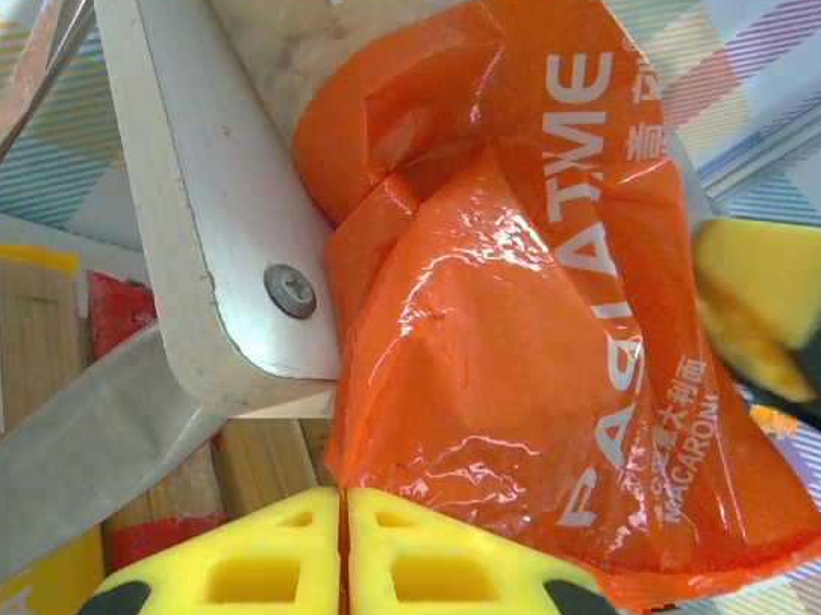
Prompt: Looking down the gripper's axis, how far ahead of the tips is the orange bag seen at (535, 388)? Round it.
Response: 3 centimetres forward.

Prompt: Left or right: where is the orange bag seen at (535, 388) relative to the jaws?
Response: Right.

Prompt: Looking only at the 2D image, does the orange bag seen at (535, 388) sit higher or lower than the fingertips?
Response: Higher.

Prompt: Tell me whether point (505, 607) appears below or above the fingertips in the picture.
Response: Below.

